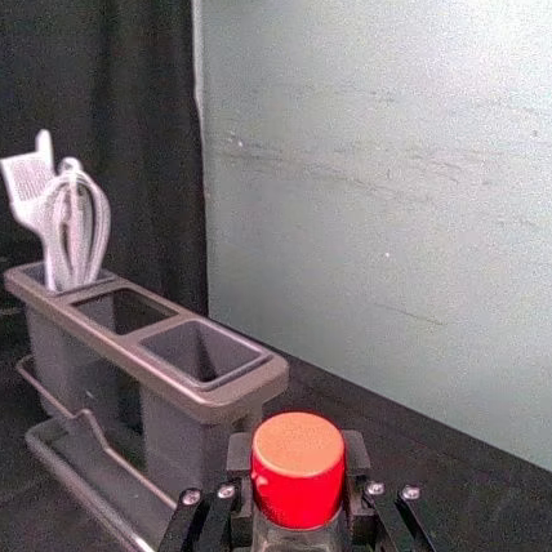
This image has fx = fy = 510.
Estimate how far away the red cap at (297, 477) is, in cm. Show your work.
Real span ≈ 3.1 cm
Edges: (297, 413), (297, 529)
Span in the image = 529 − 413 = 116 px
Distance = focal length × real span / span in the image = 510 × 3.1 / 116 = 13.6 cm
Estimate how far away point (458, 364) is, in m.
0.786
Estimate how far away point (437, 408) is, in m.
0.831
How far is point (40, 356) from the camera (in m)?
0.389
